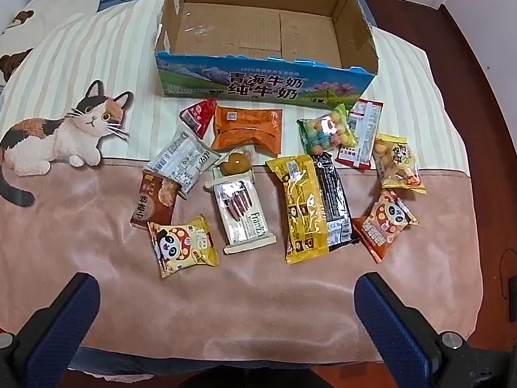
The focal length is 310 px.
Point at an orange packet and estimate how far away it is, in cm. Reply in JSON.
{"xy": [249, 128], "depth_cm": 47.2}
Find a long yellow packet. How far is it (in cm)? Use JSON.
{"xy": [301, 208], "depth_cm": 43.1}
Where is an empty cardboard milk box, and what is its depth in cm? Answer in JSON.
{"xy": [264, 83], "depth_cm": 44.6}
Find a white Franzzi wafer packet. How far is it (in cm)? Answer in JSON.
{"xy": [241, 214], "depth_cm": 42.9}
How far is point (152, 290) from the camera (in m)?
0.407
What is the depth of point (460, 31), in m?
1.563
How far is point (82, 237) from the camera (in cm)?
41.7
